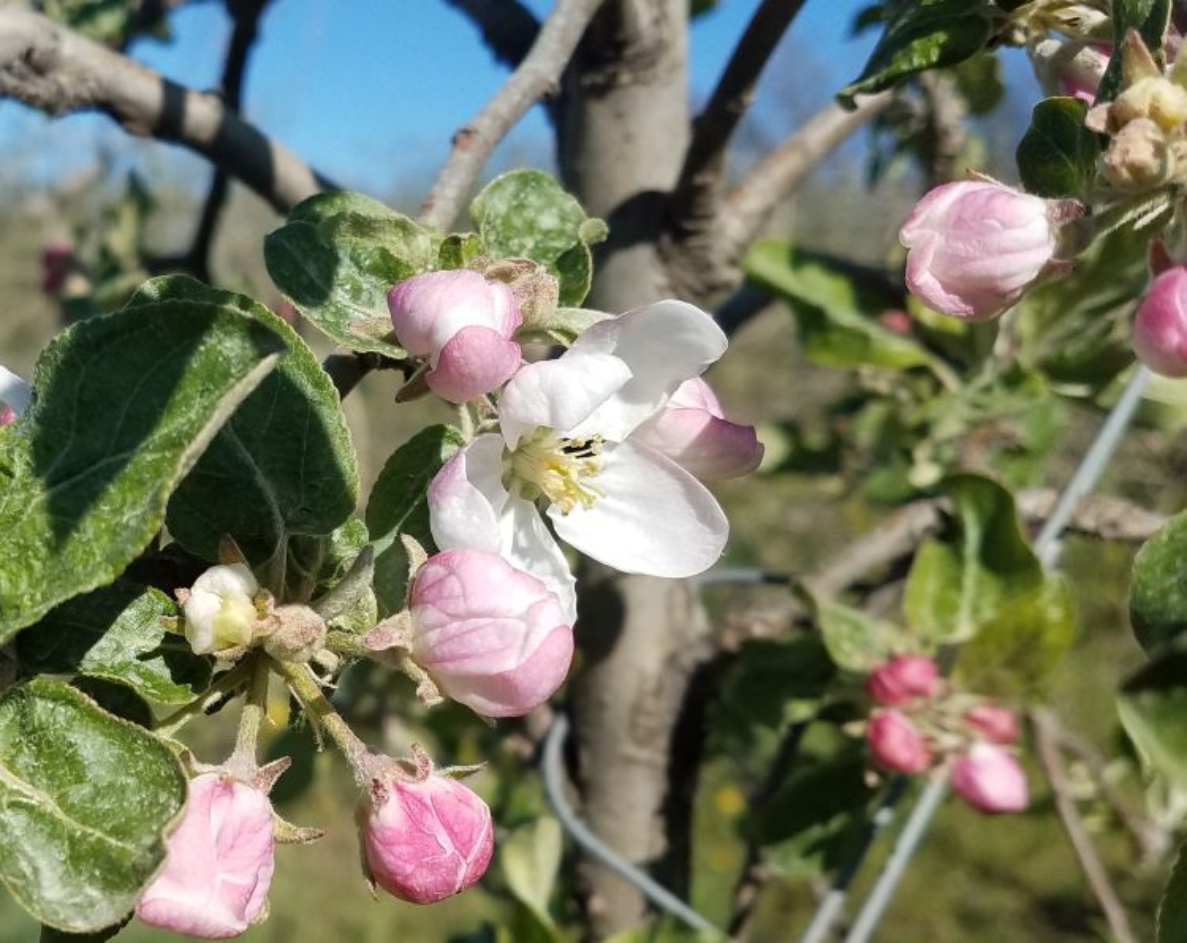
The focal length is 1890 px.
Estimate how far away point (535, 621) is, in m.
0.224
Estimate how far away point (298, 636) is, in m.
0.223
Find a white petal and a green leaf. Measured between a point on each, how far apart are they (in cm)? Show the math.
White petal: pixel (646, 516), depth ≈ 25.1 cm
Green leaf: pixel (265, 450), depth ≈ 23.5 cm
Gap in the image plane ≈ 4.8 cm
Depth gap = 25.1 − 23.5 = 1.6 cm
Straight-line distance = √(gap in the image plane² + depth gap²) = √(4.8² + 1.6²) = 5.1 cm
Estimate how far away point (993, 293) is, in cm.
24.6
